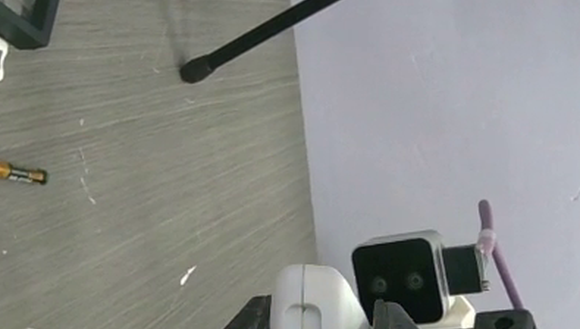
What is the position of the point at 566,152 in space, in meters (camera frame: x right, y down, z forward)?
(0.310, -0.014, 0.696)

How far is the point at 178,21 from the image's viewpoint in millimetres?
543

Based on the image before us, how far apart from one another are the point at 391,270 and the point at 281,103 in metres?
0.446

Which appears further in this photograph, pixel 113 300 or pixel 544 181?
pixel 544 181

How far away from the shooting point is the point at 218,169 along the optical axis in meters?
0.590

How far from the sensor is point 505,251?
741mm

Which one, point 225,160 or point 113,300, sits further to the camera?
point 225,160

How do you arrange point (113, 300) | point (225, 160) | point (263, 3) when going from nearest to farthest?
point (113, 300)
point (225, 160)
point (263, 3)

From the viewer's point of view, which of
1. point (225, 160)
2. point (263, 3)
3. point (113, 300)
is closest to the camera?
point (113, 300)

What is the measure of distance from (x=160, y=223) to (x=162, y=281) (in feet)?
0.149

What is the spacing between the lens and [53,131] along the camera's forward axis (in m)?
0.410

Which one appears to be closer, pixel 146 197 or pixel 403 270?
pixel 403 270

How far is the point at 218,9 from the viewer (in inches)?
23.78

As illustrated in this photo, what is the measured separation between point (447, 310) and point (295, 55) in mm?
515

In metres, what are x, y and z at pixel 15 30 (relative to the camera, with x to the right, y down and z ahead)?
(-0.151, -0.073, 0.369)

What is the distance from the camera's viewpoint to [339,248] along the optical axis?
81.4 cm

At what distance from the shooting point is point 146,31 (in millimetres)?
502

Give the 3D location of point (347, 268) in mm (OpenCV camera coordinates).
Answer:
(75, 136, 815)

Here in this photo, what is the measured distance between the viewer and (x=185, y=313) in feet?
1.731

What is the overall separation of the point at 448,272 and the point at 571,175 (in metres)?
0.475

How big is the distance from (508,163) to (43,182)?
0.520 metres

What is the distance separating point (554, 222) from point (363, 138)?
24.5 cm

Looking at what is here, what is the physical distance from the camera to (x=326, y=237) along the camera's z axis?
2.678 ft
